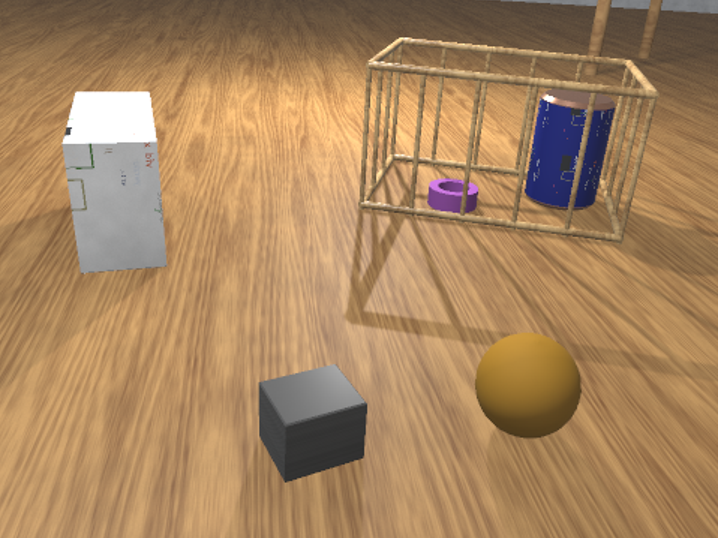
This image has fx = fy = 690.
viewer distance to the can near x=564, y=149:
67.1 cm
distance from camera to the spot at x=534, y=144:
70.1 cm
the block near x=312, y=421 to the can near x=564, y=149 dist:
45.3 cm
distance camera to the ball near x=528, y=385:
34.4 cm
distance camera to the block near x=312, y=421:
32.7 cm
the spot at x=123, y=194 depth value:
50.4 cm
the spot at x=405, y=230 or the spot at x=329, y=173 farther away:
the spot at x=329, y=173
